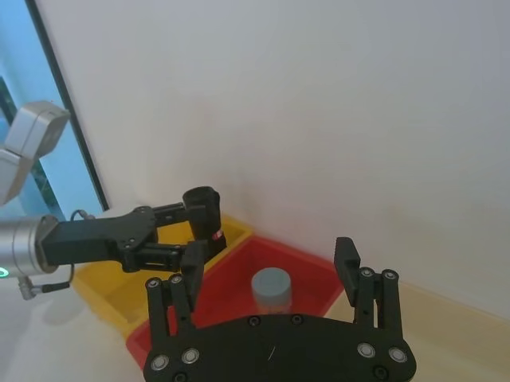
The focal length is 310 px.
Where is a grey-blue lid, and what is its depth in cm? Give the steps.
Pixel: (272, 286)
Edge pixels: (252, 286), (291, 286)
Span in the image = 291 - 252 = 39 px
True span: about 4.9 cm
Depth = focal length * true span / span in the image = 310 * 4.9 / 39 = 38.9 cm
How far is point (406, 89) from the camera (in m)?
0.299
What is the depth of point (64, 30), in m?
0.693
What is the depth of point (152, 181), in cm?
71.2
